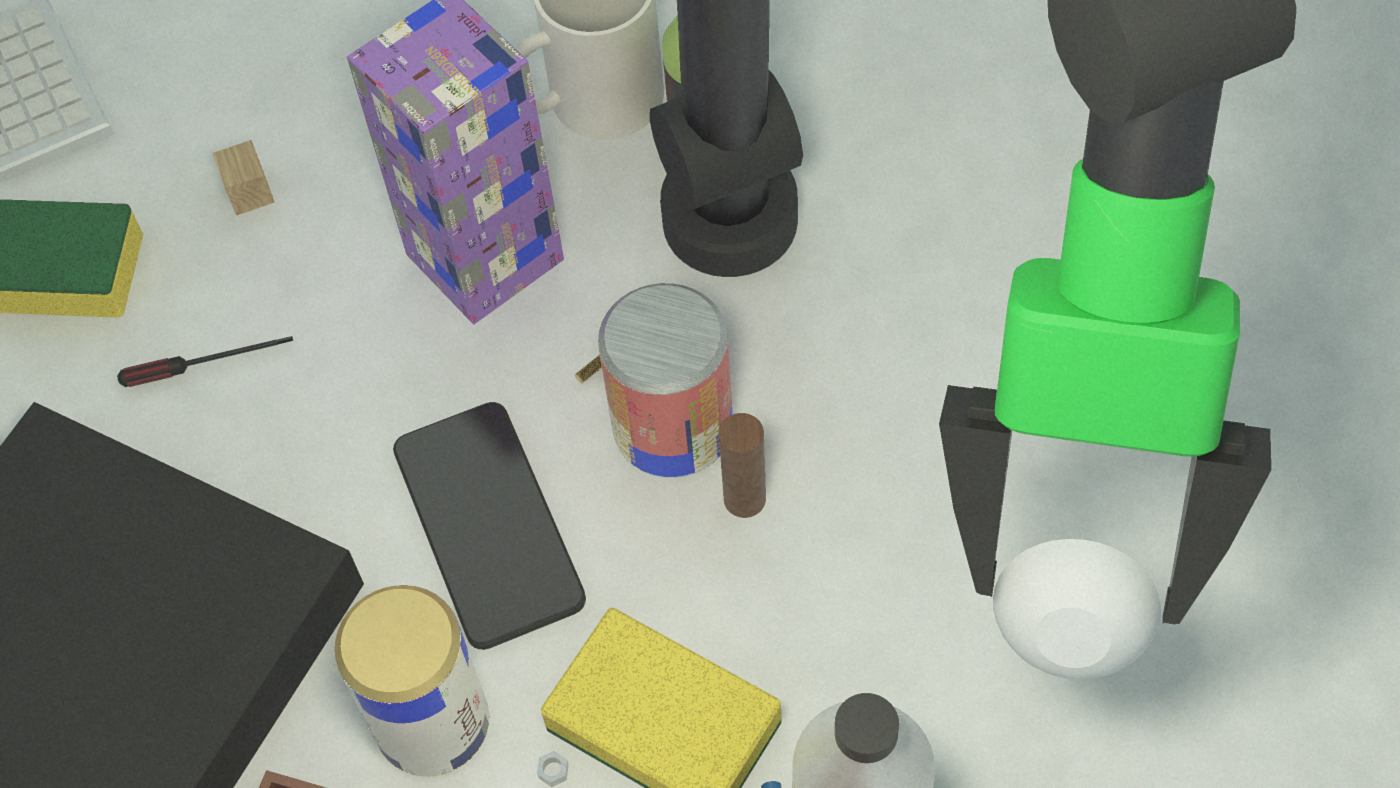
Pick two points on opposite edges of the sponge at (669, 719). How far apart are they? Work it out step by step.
Actual span: about 11.8 cm
Edge pixels: (570, 665), (754, 766)
Span in the image = sqrt((754 - 570)^2 + (766 - 665)^2) = 210 px
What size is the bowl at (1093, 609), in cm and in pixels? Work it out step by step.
Actual span: about 7.8 cm
Edge pixels: (993, 609), (1160, 609)
Span in the image = 1160 - 993 = 167 px
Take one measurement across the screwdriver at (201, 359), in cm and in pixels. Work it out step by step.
Actual span: about 11.0 cm
Edge pixels: (118, 379), (292, 338)
Span in the image = sqrt((292 - 118)^2 + (379 - 338)^2) = 179 px
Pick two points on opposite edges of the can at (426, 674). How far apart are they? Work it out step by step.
Actual span: about 6.3 cm
Edge pixels: (359, 708), (469, 653)
Span in the image = sqrt((469 - 359)^2 + (708 - 653)^2) = 123 px
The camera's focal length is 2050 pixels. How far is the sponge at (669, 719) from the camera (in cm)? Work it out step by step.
Depth = focal length * actual span / span in the image = 2050 * 11.8 / 210 = 115.2 cm
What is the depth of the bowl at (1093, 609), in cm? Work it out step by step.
Depth = focal length * actual span / span in the image = 2050 * 7.8 / 167 = 95.7 cm
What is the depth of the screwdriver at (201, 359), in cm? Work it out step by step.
Depth = focal length * actual span / span in the image = 2050 * 11.0 / 179 = 126.0 cm
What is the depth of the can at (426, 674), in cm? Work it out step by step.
Depth = focal length * actual span / span in the image = 2050 * 6.3 / 123 = 105.0 cm
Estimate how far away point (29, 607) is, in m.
1.167
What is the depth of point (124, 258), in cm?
131.5
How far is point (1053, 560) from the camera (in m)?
0.965
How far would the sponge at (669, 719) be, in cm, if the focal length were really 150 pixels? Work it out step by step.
Depth = focal length * actual span / span in the image = 150 * 11.8 / 210 = 8.4 cm
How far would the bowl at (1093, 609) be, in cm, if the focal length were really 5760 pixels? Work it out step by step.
Depth = focal length * actual span / span in the image = 5760 * 7.8 / 167 = 269.0 cm
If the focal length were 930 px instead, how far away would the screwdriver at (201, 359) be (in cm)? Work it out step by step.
Depth = focal length * actual span / span in the image = 930 * 11.0 / 179 = 57.2 cm
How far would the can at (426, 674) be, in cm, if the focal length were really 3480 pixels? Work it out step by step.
Depth = focal length * actual span / span in the image = 3480 * 6.3 / 123 = 178.2 cm
